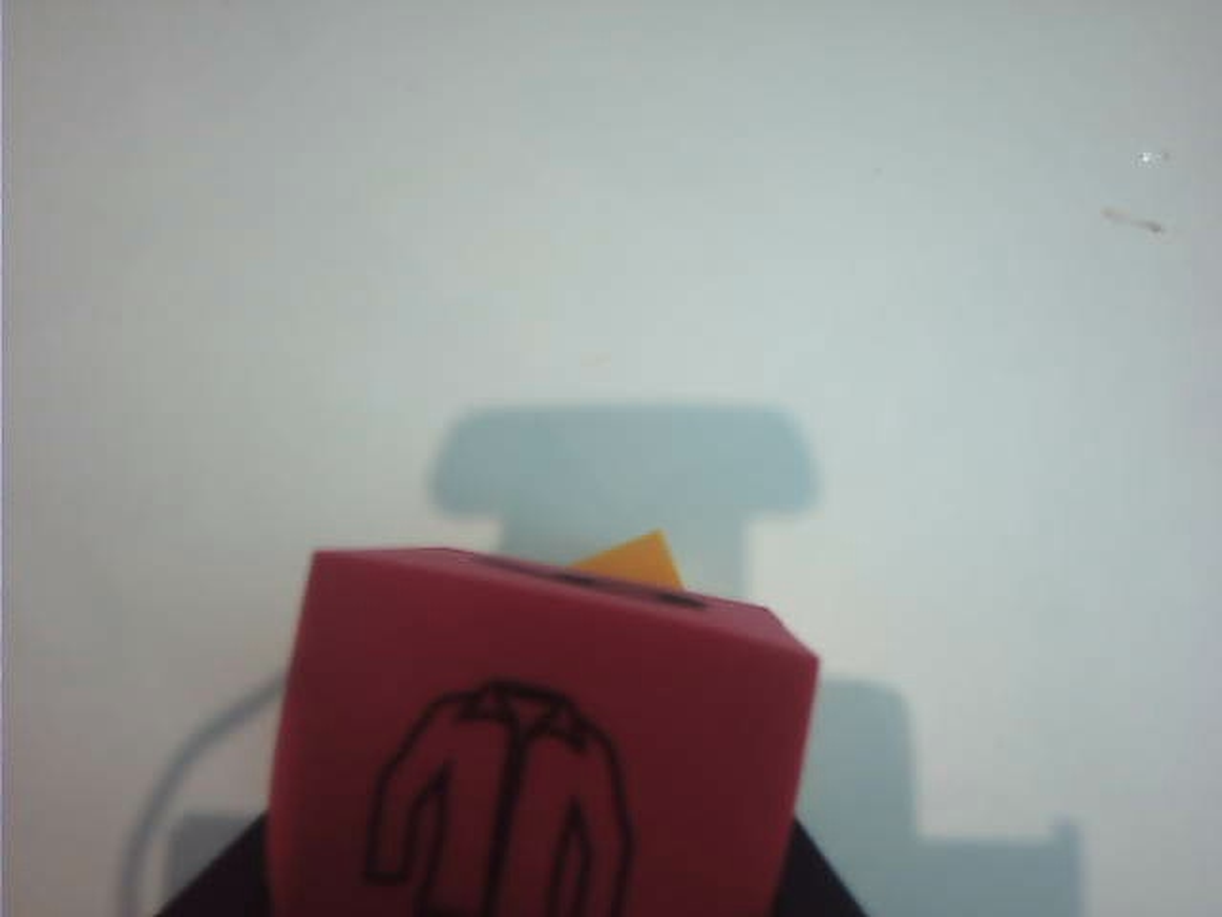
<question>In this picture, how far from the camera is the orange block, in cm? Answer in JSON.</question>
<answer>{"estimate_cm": 14.5}</answer>
